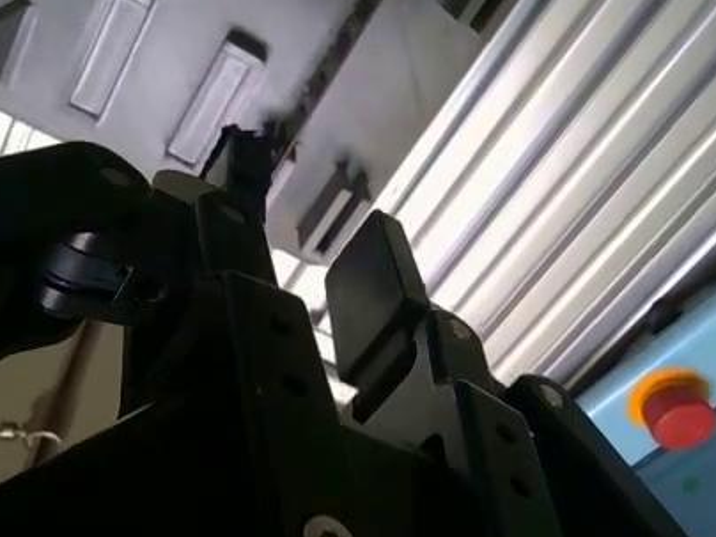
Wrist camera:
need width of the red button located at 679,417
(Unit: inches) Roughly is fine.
1 in.
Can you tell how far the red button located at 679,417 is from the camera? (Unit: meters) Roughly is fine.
0.31 m.
